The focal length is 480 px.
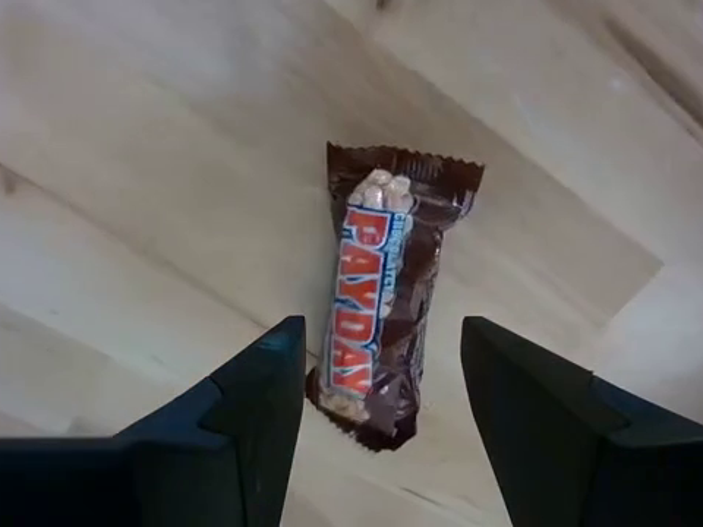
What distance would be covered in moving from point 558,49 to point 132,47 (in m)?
0.12

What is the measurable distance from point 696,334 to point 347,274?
13.1 centimetres

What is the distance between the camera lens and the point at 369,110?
13.6 centimetres

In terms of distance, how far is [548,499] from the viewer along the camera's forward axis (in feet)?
0.24

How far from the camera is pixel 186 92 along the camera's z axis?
0.13m

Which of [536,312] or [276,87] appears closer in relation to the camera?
[276,87]

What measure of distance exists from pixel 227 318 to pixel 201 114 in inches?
2.63

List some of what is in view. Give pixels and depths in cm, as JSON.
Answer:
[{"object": "brown candy bar", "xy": [382, 293], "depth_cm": 13.3}]

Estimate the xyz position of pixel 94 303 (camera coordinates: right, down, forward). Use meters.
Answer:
(-0.086, 0.014, 0.159)

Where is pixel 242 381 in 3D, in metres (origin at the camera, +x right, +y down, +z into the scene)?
(-0.017, 0.018, 0.072)

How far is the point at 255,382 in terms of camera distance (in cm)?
7.2

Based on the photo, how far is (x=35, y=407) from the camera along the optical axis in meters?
0.18

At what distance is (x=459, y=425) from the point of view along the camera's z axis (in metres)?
0.18

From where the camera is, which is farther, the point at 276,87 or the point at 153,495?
the point at 276,87

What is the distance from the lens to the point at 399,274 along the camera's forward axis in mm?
132

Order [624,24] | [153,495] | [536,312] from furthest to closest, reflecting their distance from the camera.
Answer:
1. [536,312]
2. [624,24]
3. [153,495]

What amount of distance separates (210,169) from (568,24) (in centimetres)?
10.8

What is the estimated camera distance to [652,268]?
0.519 ft
